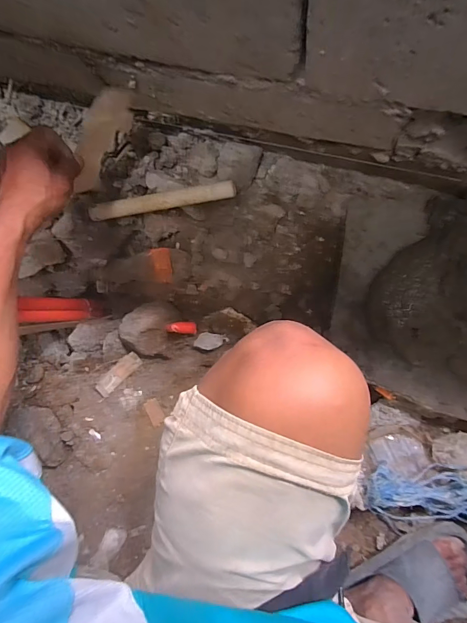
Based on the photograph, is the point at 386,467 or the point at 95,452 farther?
the point at 95,452

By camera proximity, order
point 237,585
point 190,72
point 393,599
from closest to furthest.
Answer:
point 237,585
point 190,72
point 393,599

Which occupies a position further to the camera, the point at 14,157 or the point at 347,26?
the point at 14,157

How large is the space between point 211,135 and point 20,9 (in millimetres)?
278

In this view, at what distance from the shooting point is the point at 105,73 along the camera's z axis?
524 mm

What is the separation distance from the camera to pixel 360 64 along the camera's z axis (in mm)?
368

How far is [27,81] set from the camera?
633 millimetres

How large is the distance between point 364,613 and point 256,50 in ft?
2.364

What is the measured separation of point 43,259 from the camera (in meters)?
0.673

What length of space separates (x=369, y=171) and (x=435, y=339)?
0.288 meters

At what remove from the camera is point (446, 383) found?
58.7cm

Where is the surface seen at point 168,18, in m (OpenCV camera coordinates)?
(-0.061, -0.280, 0.375)

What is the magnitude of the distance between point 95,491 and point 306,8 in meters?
0.765

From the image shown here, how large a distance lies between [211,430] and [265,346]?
7.3cm

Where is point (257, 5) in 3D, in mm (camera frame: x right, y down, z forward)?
(21, -260, 330)

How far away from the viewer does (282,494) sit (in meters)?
0.255

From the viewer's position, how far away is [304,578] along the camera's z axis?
1.134 feet

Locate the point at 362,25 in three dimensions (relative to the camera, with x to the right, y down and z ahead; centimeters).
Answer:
(11.0, -24.1, 32.1)

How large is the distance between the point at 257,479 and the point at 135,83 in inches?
20.57

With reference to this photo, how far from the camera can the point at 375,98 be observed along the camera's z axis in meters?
0.409

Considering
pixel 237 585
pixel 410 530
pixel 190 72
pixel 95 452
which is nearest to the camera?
pixel 237 585

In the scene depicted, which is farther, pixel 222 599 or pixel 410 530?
pixel 410 530

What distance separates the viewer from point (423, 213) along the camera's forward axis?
2.027 feet
